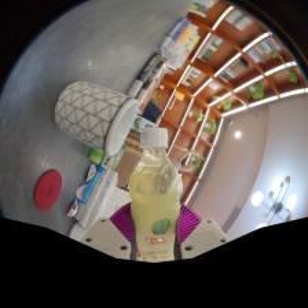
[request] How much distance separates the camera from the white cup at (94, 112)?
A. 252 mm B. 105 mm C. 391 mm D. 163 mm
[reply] B
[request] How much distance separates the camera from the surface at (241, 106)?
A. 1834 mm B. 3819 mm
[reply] A
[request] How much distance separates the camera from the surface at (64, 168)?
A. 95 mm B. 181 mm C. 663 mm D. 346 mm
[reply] B
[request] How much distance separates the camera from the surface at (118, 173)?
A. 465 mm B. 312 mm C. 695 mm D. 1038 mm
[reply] D
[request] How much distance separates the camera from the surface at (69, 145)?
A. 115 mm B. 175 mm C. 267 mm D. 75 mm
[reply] B
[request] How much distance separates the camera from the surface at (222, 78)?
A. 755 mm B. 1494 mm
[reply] B
